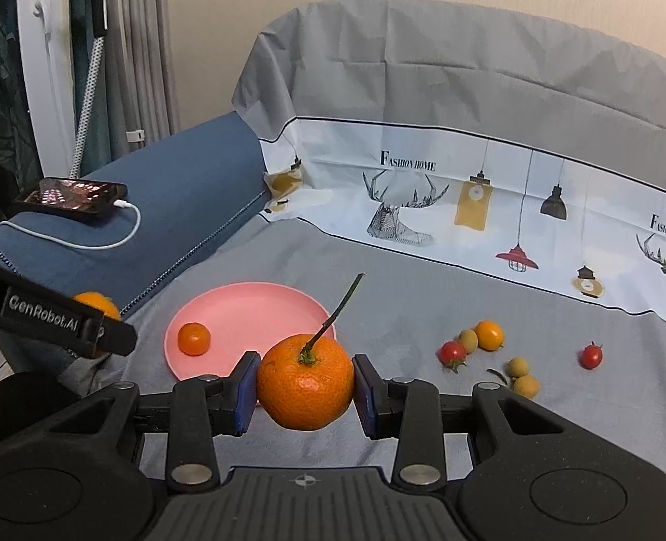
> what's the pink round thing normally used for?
it's a plate, normally used for serving or holding food.
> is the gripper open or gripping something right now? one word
gripping
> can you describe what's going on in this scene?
a black gripper is holding up an orange citrus fruit over a couch draped in a grey cover with a printed white band. behind it there's a pink plate, and some small red, orange and yellowish fruits are scattered off to the right. another gripper arm reaches in from the left, near a phone resting on the blue armrest.
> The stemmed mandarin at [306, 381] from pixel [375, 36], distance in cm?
75.8 cm
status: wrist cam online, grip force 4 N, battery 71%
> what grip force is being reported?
4 N
